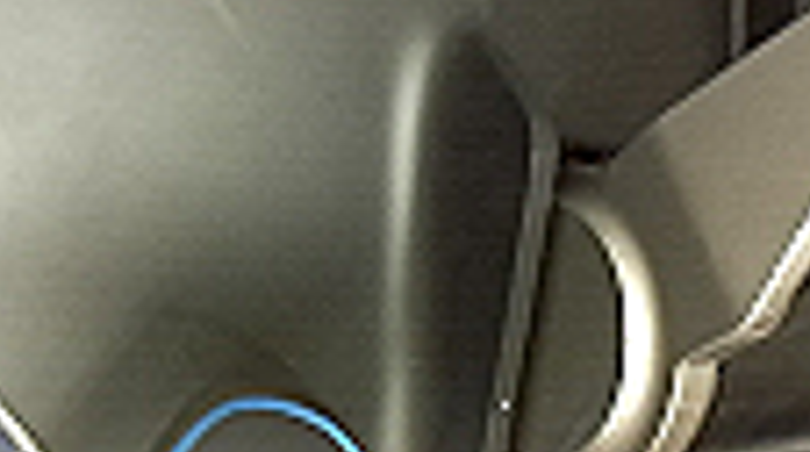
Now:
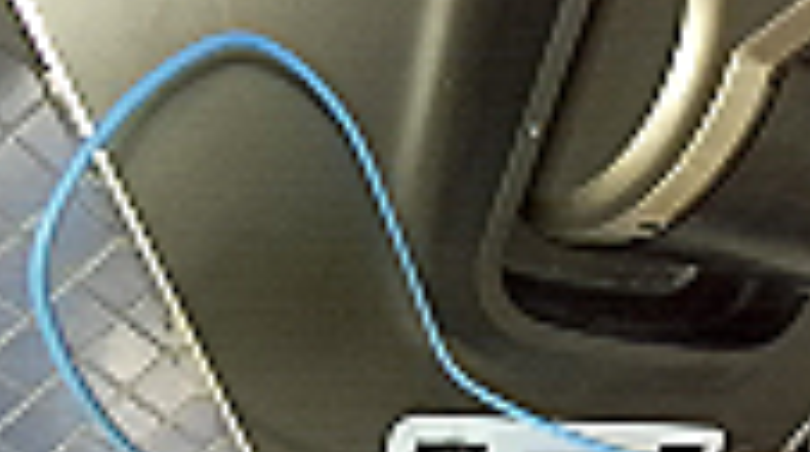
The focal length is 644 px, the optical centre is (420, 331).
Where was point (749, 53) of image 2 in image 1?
[692, 363]
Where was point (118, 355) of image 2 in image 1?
out of view
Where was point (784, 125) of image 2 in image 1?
[739, 397]
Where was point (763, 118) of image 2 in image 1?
[718, 399]
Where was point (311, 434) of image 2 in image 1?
out of view
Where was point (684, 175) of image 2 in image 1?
out of view
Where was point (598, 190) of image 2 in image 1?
out of view
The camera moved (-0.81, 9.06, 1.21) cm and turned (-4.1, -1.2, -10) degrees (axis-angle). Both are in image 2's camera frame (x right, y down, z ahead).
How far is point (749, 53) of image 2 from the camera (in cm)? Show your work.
Same point in image 1: (692, 363)
Lens distortion: small
Corrected for the turn = (692, 363) rotated by (4.1, 1.2, 10) degrees = (701, 365)
Parallax in y = 365 - 53 = 312 px
Pixels from centre = 365 - 331 = 34 px
Depth = (focal length × move down - pixels from centre × move ahead) / parallax = (644 × 9.06 - 34 × 1.21) / 312 = (5834.64 - 41.14) / 312 = 5793.5 / 312 = 18.6 cm
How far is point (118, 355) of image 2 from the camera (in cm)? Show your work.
Same point in image 1: out of view, so can't triangulate
Depth ≈ 58.3 cm
